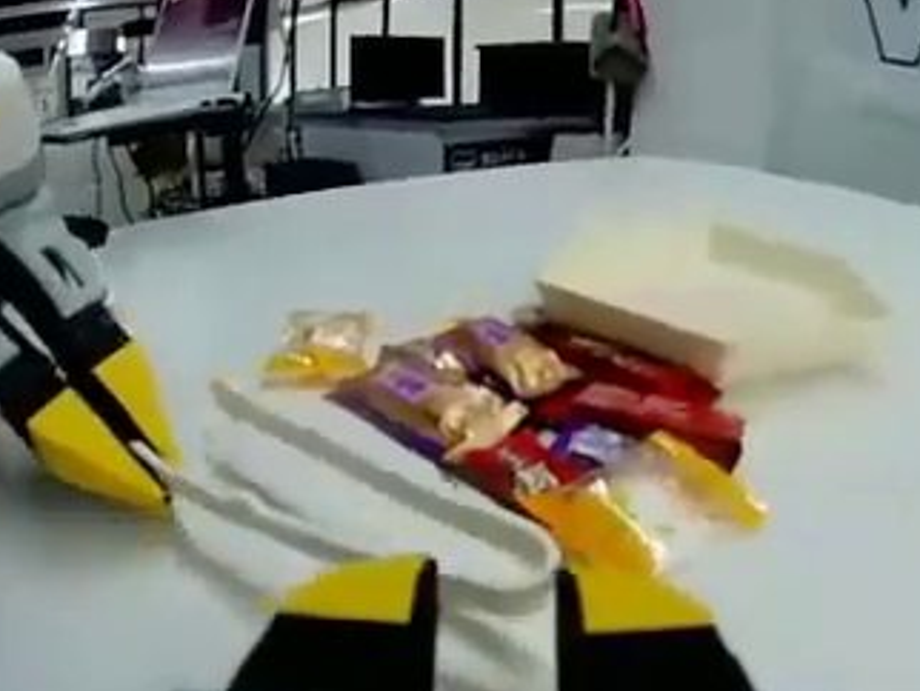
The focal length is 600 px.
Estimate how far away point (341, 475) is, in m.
0.19
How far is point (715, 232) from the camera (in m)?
0.43
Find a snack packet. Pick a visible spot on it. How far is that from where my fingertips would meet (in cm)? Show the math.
Where the fingertips would meet: pixel (538, 537), depth ≈ 12.8 cm
Snack packet: pixel (327, 341), depth ≈ 28.7 cm
Ahead = object depth - fingertip depth = 28.7 - 12.8 = 15.9 cm
Right of the fingertips ≈ -9.1 cm
Down from the fingertips ≈ -3.1 cm
Total distance = √(ahead² + right² + down²) = √(15.9² + (-9.1)² + (-3.1)²) = 18.6 cm
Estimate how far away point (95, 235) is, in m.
0.51
